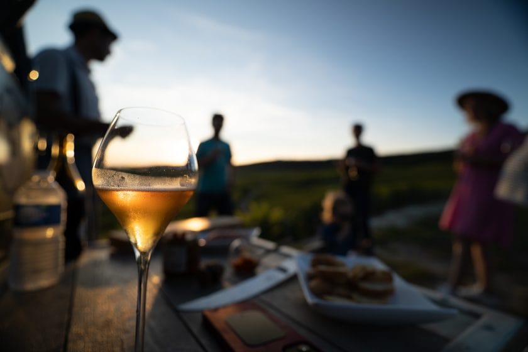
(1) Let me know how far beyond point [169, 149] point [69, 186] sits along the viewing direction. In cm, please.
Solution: Just about 44.1 centimetres.
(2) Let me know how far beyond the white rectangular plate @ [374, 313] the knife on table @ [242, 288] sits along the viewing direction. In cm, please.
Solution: Just about 13.6 centimetres.
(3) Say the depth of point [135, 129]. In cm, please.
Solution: 43.1 centimetres.
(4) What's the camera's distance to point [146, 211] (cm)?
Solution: Its depth is about 43.3 centimetres.
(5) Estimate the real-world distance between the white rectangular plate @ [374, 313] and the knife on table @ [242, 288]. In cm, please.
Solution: 25.4 centimetres
